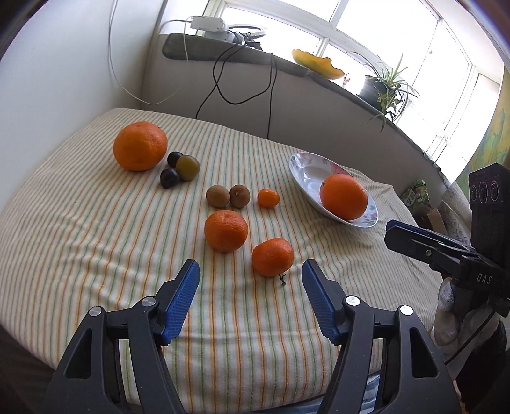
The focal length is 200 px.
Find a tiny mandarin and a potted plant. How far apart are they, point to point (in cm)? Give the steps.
Tiny mandarin: at (273, 256), depth ~ 15.8 cm
Potted plant: at (385, 91), depth ~ 43.1 cm
Offset in the image plane ~ 59.3 cm
Depth offset = 43.1 - 15.8 = 27.3 cm
Straight-line distance = sqrt(offset in the image plane**2 + depth offset**2) = sqrt(59.3**2 + 27.3**2) = 65.3 cm
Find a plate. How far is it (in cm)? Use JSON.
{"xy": [310, 170], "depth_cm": 33.5}
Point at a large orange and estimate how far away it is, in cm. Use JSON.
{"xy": [140, 144], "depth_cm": 18.9}
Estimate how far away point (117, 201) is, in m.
0.17
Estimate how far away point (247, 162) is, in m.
0.31
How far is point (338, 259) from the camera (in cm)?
22.2
